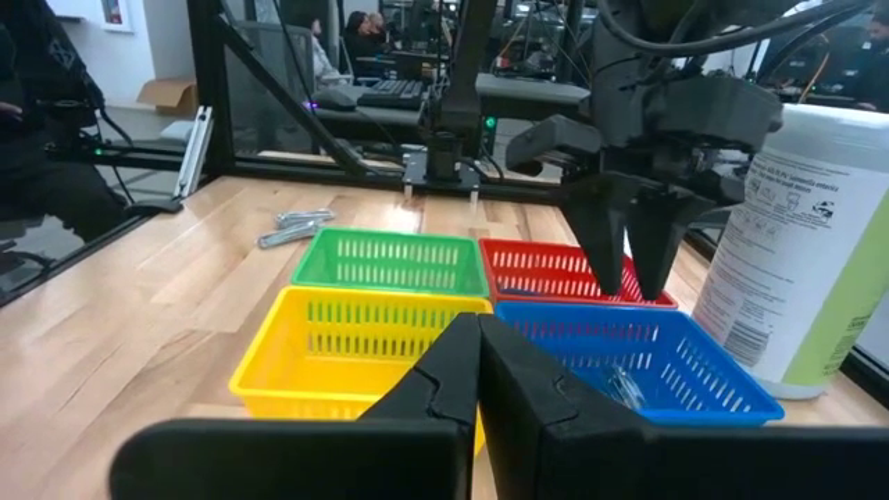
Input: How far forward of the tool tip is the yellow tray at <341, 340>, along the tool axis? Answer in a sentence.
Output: Depth-wise, along the approach, the yellow tray at <341, 340> lies in front of the fingers by 200 mm.
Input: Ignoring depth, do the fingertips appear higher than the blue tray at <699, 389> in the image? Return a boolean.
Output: True.
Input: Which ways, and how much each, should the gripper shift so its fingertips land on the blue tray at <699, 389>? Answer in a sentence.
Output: The arm brings its fingertips to the blue tray at <699, 389> by translating the gripper 167 mm to the right, 140 mm down and 159 mm forward.
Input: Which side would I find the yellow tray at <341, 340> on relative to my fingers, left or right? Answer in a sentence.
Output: Relative to the end effector, the yellow tray at <341, 340> falls on the left.
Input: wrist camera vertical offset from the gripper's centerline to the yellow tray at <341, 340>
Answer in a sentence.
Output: The tool-frame vertical offset from the gripper line to the yellow tray at <341, 340> comes out to 126 mm down.
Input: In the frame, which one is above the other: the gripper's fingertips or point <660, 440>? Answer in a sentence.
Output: The gripper's fingertips appear above point <660, 440> in the frame.
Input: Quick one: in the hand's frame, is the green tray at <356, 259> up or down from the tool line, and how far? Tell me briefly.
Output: It's 104 mm down in the gripper's frame.
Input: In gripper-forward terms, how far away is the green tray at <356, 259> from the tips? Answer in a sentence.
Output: The fingertips would draw level with the green tray at <356, 259> after a forward move of 315 mm.
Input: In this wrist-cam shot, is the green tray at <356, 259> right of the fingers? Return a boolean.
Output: false
